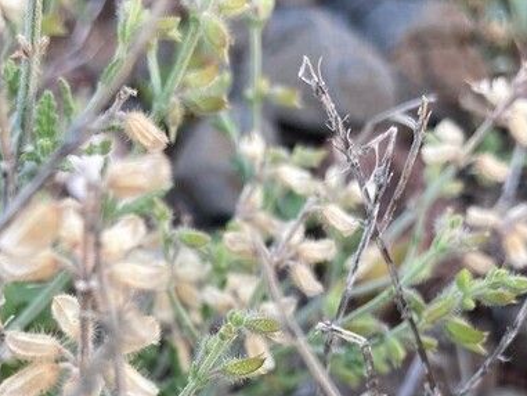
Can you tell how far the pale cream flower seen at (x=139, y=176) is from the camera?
approximately 0.179 m
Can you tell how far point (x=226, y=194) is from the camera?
approximately 0.384 m
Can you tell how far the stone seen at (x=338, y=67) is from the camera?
approximately 0.413 m
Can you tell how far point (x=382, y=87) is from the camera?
approximately 0.413 m
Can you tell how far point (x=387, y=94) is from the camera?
approximately 0.414 m
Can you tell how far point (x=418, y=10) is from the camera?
approximately 0.439 m
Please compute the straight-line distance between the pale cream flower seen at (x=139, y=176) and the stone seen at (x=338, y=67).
approximately 0.246 m
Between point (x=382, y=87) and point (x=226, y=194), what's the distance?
approximately 0.058 m
